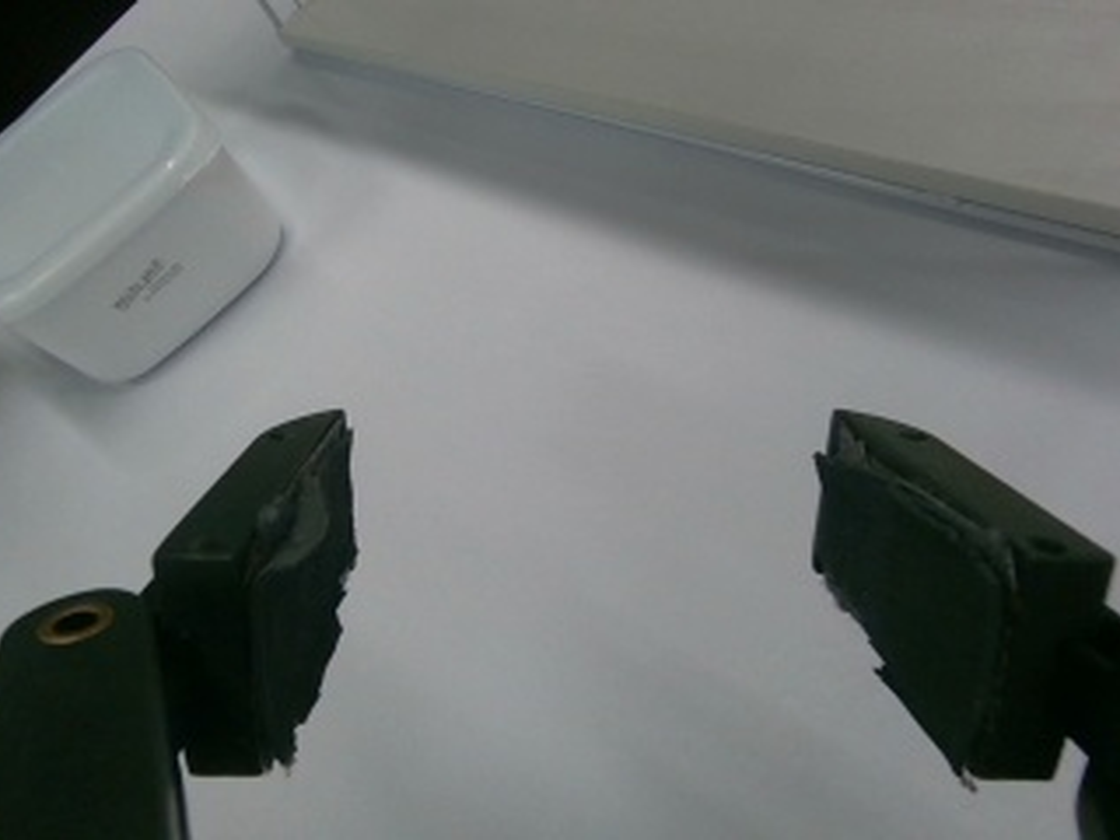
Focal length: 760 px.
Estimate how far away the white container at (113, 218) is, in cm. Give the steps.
Real size ≈ 10.3 cm
Edges: (0, 321), (215, 131)
Apparent size = √((215 − 0)² + (321 − 131)²) = 287 px
Depth = focal length × real size / apparent size = 760 × 10.3 / 287 = 27.3 cm
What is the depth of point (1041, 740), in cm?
7.1
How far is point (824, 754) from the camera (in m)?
0.173
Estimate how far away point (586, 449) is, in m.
0.231
